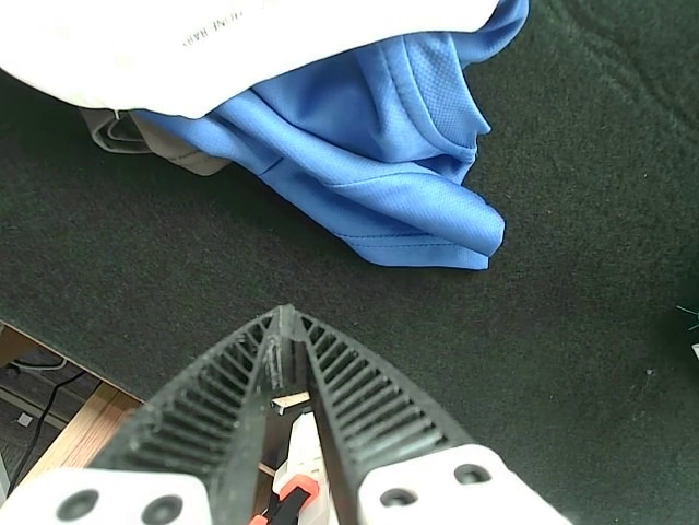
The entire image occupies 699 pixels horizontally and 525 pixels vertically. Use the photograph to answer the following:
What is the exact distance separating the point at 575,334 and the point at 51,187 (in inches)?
12.18

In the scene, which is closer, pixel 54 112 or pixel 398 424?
pixel 398 424

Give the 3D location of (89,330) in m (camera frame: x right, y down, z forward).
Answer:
(-0.146, 0.044, 0.294)

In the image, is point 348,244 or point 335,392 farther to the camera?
point 348,244

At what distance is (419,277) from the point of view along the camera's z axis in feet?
0.947

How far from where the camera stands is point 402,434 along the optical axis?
9.1 cm

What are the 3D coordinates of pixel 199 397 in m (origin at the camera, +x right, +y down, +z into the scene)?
(-0.027, 0.028, 0.098)

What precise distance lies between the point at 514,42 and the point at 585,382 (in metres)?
0.201

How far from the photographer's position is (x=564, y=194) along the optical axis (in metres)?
0.279

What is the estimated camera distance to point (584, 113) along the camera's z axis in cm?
26.9

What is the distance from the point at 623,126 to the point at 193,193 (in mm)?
234

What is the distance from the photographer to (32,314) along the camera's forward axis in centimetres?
29.1

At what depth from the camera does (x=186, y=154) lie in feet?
0.787

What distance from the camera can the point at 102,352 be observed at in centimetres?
29.7

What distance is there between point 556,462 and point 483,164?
0.194 metres

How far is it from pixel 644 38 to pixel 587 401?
0.678ft

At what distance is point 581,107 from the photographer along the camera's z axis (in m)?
0.268

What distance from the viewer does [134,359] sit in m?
0.296

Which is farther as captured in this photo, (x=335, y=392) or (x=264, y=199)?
(x=264, y=199)

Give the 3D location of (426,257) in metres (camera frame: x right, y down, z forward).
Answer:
(0.048, 0.001, 0.266)

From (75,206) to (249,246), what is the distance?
98mm
